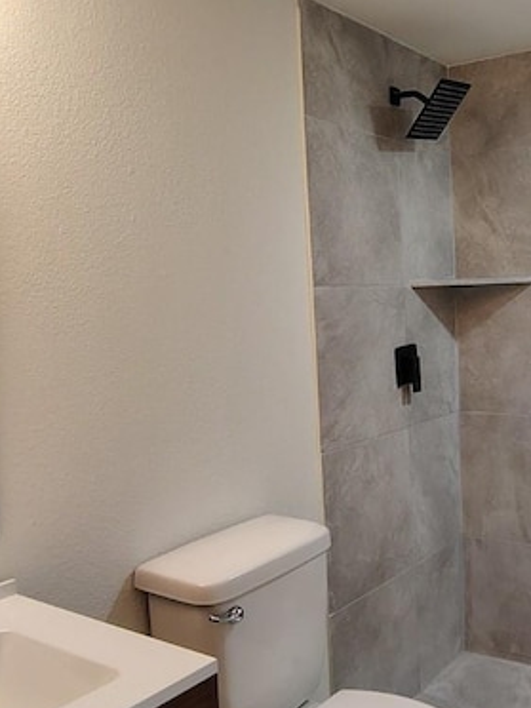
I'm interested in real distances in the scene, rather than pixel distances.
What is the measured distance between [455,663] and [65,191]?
2.15 metres

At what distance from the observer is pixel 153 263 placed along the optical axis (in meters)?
1.73

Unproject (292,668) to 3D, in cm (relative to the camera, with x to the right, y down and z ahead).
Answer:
(7, 70, 171)

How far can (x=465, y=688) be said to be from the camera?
2563 mm

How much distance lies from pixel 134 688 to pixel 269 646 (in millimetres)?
585

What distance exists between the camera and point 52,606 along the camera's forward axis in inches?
57.6

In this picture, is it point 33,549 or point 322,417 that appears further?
point 322,417

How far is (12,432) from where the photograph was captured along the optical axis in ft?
4.92

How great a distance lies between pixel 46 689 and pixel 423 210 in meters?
1.87

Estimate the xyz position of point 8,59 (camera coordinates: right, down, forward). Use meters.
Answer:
(-0.45, -0.54, 1.49)

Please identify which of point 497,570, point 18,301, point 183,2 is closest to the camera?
point 18,301

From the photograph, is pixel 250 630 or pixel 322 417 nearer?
pixel 250 630

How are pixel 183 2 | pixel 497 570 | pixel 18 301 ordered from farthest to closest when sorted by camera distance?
pixel 497 570 → pixel 183 2 → pixel 18 301

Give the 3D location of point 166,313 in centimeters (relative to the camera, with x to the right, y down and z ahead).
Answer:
(-21, -9, 175)

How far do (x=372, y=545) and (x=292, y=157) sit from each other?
1175 millimetres

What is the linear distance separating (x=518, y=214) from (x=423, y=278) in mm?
421

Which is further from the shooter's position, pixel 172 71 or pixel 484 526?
pixel 484 526

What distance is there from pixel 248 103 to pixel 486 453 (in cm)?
151

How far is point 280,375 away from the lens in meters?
2.03

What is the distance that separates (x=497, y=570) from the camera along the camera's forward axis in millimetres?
2706

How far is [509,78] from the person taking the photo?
255cm

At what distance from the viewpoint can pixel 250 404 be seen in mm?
1944

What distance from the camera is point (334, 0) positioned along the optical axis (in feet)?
6.99
